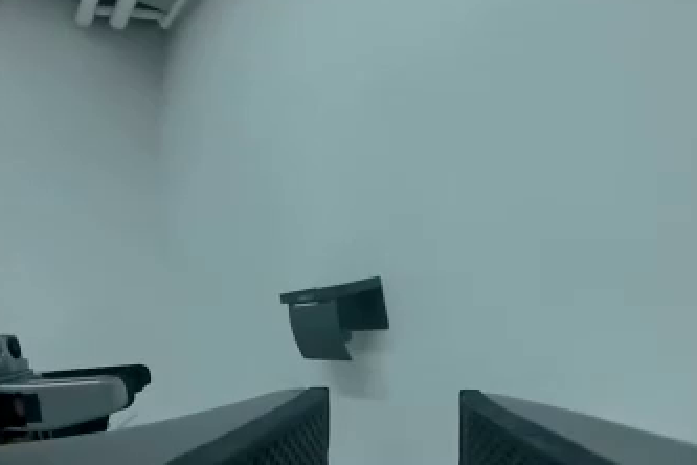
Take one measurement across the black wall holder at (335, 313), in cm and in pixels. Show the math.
Actual span ≈ 17.6 cm
Opposite edges: (292, 330), (385, 313)
Apparent span = √((385 - 292)² + (330 - 313)²) = 95 px
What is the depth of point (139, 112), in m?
1.26
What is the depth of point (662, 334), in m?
0.33
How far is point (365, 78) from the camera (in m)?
0.61
